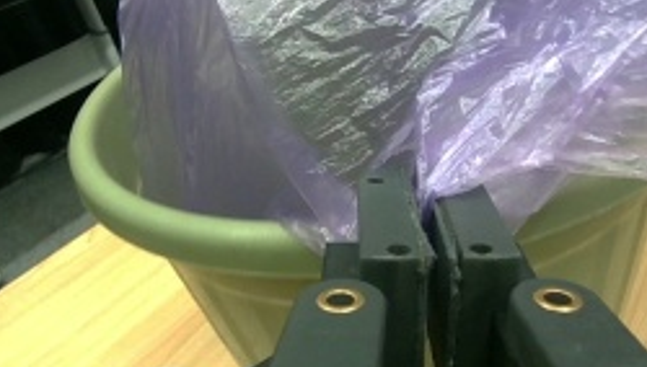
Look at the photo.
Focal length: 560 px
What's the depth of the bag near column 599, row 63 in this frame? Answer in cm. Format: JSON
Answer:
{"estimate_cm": 12}
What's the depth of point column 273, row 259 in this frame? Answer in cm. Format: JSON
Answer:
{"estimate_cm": 12}
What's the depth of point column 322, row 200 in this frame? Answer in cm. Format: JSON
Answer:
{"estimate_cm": 12}
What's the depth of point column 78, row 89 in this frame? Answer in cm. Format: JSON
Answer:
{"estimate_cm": 204}
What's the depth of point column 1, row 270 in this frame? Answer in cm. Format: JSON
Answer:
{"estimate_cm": 164}
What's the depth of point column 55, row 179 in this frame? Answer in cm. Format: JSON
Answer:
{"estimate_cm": 204}
